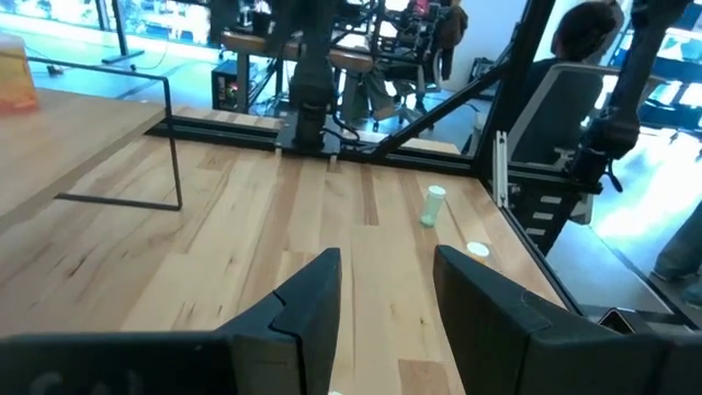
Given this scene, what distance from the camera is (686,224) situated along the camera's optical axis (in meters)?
2.084

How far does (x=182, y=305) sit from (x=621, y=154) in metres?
0.842

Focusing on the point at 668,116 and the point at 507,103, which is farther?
the point at 668,116

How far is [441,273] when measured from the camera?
0.317 ft

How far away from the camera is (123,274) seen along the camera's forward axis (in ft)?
1.249

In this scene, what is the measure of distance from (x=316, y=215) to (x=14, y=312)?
0.343 meters

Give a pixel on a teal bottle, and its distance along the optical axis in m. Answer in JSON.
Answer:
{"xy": [436, 205], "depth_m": 0.550}

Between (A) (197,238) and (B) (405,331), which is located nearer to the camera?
(B) (405,331)

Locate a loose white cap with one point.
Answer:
[476, 249]

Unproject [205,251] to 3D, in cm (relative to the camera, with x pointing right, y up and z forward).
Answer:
(-18.2, -6.2, 43.3)

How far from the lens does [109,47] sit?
387.3 cm

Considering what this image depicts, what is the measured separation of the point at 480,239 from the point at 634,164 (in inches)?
183.16

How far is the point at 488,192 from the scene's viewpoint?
708mm

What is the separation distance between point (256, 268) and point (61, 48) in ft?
15.531

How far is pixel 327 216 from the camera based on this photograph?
54.0 centimetres

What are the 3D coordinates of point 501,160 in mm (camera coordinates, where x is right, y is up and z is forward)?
(289, 79, 696)

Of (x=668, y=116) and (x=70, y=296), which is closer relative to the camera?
(x=70, y=296)

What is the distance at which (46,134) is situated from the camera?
1.028 ft

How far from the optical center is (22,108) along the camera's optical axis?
347mm
